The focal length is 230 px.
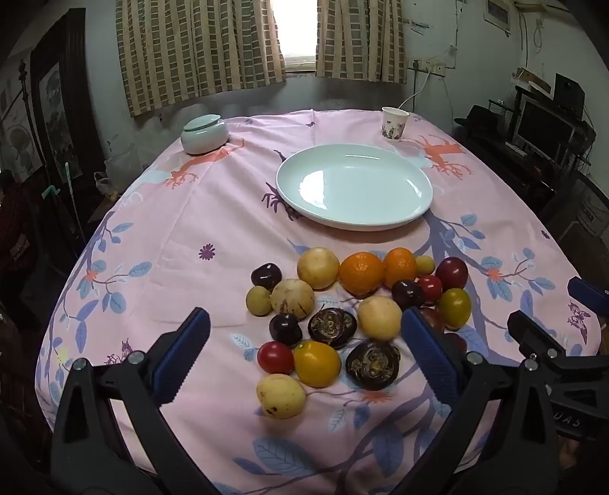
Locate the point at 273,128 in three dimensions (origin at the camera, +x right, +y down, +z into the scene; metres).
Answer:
(-0.091, -0.329, 0.624)

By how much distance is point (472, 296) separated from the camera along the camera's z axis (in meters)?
0.225

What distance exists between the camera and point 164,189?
0.433m

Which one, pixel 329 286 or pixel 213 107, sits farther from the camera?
pixel 213 107

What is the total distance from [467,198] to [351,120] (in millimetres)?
451

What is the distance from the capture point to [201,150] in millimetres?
549

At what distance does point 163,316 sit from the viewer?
0.228 metres

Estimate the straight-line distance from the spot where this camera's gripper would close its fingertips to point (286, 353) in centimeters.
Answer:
7.6

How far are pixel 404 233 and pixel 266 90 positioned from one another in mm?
1136

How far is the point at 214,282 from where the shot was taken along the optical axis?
26.5 cm

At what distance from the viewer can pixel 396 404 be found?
0.455 ft

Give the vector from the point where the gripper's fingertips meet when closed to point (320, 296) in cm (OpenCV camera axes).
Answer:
(1.7, 2.3, 11.3)

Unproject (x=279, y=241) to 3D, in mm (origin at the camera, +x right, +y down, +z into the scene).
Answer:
(-33, 0, 302)

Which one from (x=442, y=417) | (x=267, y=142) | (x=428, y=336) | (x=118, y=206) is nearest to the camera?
(x=428, y=336)

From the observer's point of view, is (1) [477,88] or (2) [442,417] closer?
(2) [442,417]

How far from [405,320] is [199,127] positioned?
2.037 ft

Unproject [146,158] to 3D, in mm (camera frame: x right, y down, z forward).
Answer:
(-1019, -539, 1192)

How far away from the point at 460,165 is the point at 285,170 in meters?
0.398

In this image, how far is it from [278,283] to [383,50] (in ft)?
3.831

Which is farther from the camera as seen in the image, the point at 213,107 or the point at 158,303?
the point at 213,107

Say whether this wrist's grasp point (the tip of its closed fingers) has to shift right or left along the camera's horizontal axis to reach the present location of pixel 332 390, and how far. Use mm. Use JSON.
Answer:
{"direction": "right", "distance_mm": 24}

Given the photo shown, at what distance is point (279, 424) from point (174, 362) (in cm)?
13.1

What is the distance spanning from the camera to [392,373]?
0.162 meters

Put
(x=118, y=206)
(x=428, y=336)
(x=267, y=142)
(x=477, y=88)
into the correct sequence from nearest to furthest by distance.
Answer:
(x=428, y=336) < (x=118, y=206) < (x=267, y=142) < (x=477, y=88)

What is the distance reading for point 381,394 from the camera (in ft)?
0.529

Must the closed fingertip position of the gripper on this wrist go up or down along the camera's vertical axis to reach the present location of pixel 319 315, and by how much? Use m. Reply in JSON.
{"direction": "down", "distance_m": 0.034}

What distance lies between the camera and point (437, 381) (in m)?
0.067
